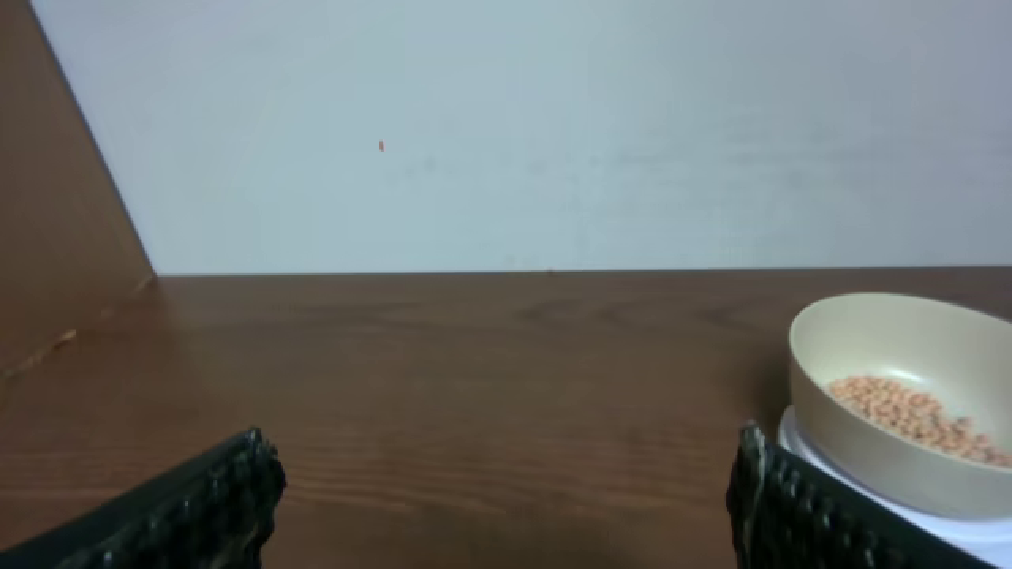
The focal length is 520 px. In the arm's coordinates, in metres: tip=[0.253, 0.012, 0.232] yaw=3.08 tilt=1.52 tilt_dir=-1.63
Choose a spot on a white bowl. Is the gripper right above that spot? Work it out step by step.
White bowl: pixel (914, 340)
Spot straight below the gripper: below the picture
Offset right in the picture: about 0.291 m
Offset up in the picture: about 0.243 m
Picture right, in the arm's axes = (cos(yaw), sin(yaw)) = (cos(3.08), sin(3.08)) = (-0.998, 0.062)
Picture up, in the arm's axes = (-sin(yaw), cos(yaw)) = (-0.062, -0.998)
Move = offset right * picture right + offset up * picture up = 0.291 * (-0.998, 0.062) + 0.243 * (-0.062, -0.998) = (-0.305, -0.224) m
Target = tip + move = (0.253, 0.012) + (-0.305, -0.224) = (-0.052, -0.212) m
Length of the move = sqrt((-0.305)^2 + (-0.224)^2) = 0.378 m
Lined up (within 0.02 m)? 0.378 >= 0.02, so no
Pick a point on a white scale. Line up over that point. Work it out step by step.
White scale: pixel (982, 538)
Spot straight below the gripper: below the picture
Offset right in the picture: about 0.255 m
Offset up in the picture: about 0.116 m
Picture right, in the arm's axes = (cos(yaw), sin(yaw)) = (cos(3.08), sin(3.08)) = (-0.998, 0.062)
Picture up, in the arm's axes = (-sin(yaw), cos(yaw)) = (-0.062, -0.998)
Move = offset right * picture right + offset up * picture up = 0.255 * (-0.998, 0.062) + 0.116 * (-0.062, -0.998) = (-0.262, -0.100) m
Target = tip + move = (0.253, 0.012) + (-0.262, -0.100) = (-0.009, -0.088) m
Length of the move = sqrt((-0.262)^2 + (-0.100)^2) = 0.280 m
Lined up before moving (within 0.02 m)? 0.280 >= 0.02, so no
